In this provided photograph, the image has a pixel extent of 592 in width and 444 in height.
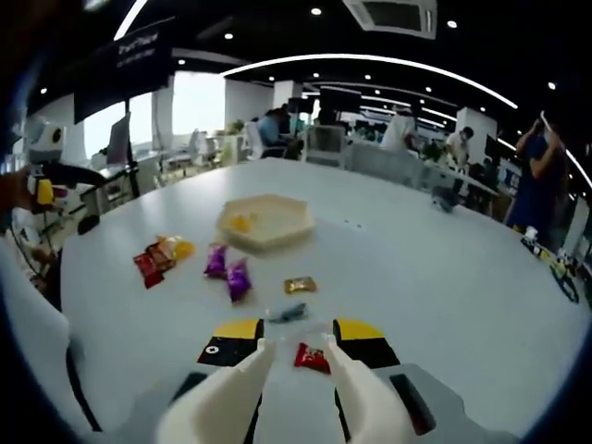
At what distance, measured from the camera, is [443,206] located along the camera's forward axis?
608mm

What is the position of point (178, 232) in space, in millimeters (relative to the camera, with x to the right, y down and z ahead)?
(-268, 8, 375)

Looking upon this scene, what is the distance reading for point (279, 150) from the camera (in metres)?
2.29

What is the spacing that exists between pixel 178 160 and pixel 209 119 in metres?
2.65

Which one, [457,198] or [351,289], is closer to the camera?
[351,289]

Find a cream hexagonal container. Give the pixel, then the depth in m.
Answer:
[266,221], 0.431 m

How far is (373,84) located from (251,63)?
3406mm

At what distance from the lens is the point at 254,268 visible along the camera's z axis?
11.99 inches

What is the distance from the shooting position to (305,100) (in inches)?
129.35

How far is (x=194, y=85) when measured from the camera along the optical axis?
3.53m

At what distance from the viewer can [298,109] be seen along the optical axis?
11.202 ft

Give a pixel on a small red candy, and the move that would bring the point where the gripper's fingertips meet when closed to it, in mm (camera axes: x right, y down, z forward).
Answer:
[313,356], offset (3, 78, 47)

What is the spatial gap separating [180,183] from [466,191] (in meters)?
4.47

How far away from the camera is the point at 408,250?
0.38m

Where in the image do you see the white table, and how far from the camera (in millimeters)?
(444,277), 296 millimeters

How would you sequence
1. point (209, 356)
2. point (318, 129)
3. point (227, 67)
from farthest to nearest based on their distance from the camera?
point (227, 67) > point (318, 129) > point (209, 356)

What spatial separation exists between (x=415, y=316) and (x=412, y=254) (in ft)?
0.55

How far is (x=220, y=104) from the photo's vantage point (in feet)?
14.72

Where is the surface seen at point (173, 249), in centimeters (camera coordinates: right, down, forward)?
(-22.7, 3.6, 29.9)

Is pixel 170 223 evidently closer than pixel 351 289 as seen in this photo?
No
